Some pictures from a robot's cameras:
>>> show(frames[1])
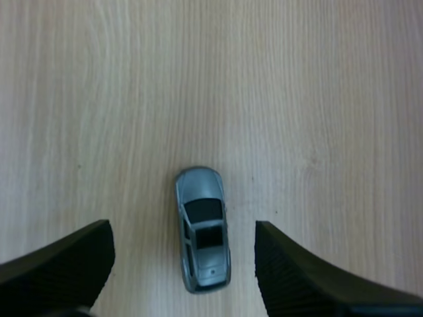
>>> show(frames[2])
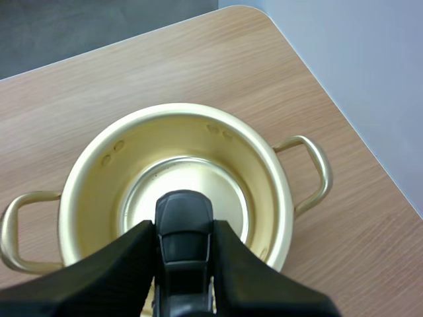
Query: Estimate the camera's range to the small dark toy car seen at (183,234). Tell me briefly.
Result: About 106 mm.
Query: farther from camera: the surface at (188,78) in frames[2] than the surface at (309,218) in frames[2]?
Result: Yes
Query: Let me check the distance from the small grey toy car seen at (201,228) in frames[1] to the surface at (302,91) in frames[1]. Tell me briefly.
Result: About 114 mm.
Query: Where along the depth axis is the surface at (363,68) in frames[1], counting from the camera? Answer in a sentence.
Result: The depth is 188 mm.
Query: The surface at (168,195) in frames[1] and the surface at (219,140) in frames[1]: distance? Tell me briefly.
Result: ~45 mm
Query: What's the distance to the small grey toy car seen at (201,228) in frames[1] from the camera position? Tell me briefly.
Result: Roughly 130 mm from the viewpoint.
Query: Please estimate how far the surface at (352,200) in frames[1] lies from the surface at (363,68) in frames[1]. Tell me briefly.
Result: Around 97 mm.
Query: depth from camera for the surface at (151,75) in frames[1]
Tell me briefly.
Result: Looks like 152 mm.
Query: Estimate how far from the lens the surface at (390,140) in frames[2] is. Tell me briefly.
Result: Looks like 249 mm.
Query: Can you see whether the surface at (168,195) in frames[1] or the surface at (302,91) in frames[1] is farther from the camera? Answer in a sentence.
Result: The surface at (302,91) in frames[1] is the farther one.
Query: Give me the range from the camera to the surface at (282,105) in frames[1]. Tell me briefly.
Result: Estimated at 170 mm.
